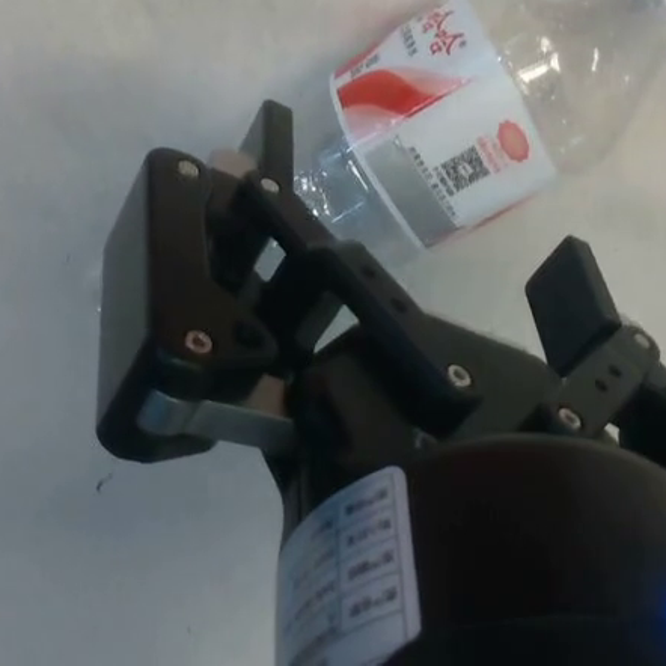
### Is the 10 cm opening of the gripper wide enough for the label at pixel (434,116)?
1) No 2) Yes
2) Yes

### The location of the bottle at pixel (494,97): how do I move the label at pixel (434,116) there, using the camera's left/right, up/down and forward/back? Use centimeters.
1.6 cm to the right; 0.4 cm up; 0.5 cm back

